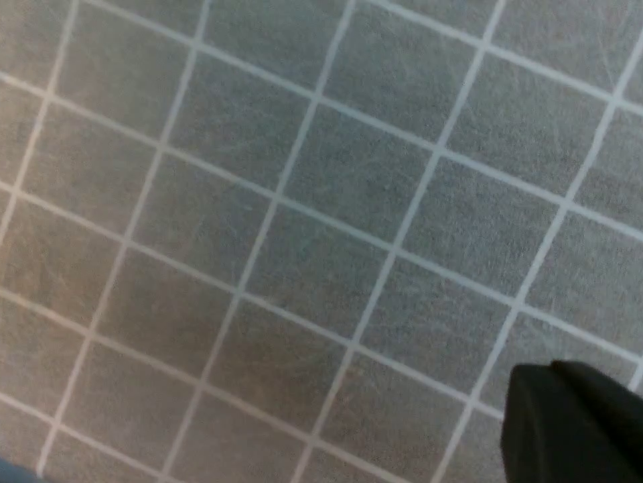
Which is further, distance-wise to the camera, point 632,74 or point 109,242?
point 109,242

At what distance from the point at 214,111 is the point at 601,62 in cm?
13.9

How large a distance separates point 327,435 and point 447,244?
8.6 cm

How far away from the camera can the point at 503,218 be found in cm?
21.9

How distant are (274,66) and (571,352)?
150 millimetres

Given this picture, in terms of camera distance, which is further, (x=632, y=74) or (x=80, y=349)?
(x=80, y=349)

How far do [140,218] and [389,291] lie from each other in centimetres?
10.0

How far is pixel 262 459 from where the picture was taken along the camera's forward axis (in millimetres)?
236

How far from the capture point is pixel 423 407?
0.23m

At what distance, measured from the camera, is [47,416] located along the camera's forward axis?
246 mm

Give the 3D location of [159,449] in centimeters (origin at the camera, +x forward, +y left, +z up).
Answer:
(24.1, 6.4, -8.3)

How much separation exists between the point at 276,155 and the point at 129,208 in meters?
0.06

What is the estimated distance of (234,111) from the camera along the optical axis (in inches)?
8.96

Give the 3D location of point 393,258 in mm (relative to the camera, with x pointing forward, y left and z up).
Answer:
(225, -27, -6)

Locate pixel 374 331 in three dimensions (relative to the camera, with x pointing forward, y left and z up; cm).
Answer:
(22.8, -2.0, -3.4)

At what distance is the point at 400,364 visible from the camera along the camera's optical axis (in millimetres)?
227

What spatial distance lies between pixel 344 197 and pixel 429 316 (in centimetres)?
5.4

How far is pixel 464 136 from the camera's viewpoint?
0.717ft

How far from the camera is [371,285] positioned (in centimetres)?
22.7

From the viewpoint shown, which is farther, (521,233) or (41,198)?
(41,198)

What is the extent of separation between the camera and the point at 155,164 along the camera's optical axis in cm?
23.3
